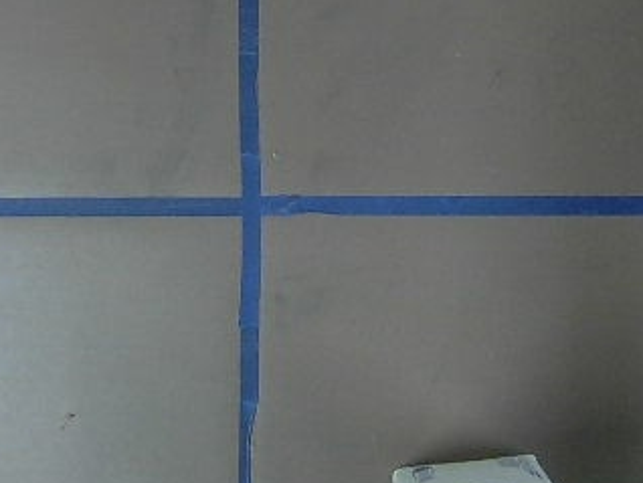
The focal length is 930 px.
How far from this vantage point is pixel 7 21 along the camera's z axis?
452mm

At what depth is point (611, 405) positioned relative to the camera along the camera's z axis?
1.638 feet

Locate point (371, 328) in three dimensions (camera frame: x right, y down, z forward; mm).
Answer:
(25, 45, 486)

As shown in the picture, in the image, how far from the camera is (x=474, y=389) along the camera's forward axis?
1.620 ft

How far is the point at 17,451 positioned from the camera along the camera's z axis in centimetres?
48.5

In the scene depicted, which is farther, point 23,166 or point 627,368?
point 627,368

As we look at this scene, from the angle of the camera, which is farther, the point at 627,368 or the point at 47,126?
the point at 627,368

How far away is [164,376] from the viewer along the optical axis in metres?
0.484

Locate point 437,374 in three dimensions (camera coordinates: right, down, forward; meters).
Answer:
(0.060, 0.069, 0.492)

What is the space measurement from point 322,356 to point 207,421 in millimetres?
69

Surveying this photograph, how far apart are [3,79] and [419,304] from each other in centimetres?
23.9

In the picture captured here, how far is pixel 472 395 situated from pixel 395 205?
0.354 ft

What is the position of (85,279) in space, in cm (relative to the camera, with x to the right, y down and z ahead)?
(-12.1, 2.0, 47.4)

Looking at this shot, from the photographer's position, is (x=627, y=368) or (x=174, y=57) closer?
(x=174, y=57)

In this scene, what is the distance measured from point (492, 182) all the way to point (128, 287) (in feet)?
0.633

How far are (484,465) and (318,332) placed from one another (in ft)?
0.350

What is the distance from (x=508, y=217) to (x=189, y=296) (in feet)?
0.551

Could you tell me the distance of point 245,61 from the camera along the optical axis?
46.2cm

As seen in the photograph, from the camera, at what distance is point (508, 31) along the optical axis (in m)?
0.467

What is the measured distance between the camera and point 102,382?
1.583 ft

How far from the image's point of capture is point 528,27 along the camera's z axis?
467mm
